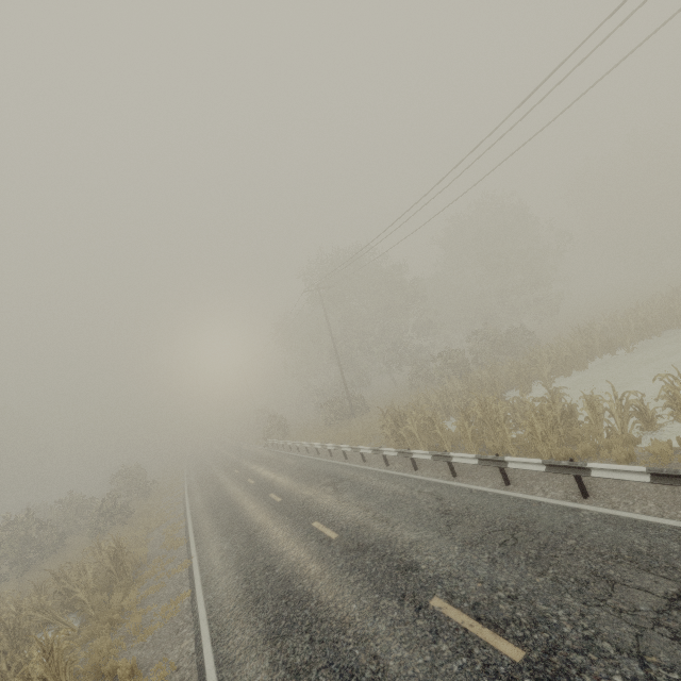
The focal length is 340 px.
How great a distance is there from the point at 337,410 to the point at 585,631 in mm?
25725

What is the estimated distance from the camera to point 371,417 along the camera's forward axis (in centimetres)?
2697

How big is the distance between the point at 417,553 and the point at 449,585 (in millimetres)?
1316

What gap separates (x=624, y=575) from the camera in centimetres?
504

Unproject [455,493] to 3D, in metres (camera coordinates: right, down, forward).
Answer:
(3.23, 4.28, 9.54)

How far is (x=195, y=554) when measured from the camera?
41.5 feet

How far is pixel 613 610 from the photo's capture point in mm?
4562

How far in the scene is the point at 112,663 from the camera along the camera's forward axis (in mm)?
7785

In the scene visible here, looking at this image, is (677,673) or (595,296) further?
(595,296)

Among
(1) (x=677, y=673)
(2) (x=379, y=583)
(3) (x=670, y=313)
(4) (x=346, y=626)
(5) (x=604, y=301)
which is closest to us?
(1) (x=677, y=673)

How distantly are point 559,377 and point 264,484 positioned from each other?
17130 mm

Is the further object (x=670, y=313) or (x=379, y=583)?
(x=670, y=313)

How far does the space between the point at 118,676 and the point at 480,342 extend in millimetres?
26008

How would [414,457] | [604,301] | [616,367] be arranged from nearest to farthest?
[414,457] < [616,367] < [604,301]

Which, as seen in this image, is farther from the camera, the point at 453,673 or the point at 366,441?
the point at 366,441

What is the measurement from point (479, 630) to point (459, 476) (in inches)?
243

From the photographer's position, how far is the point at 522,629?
4.77 meters

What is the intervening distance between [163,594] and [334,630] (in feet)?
25.7

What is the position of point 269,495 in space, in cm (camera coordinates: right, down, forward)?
(-333, 729, 1603)

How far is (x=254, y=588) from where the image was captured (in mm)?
8617
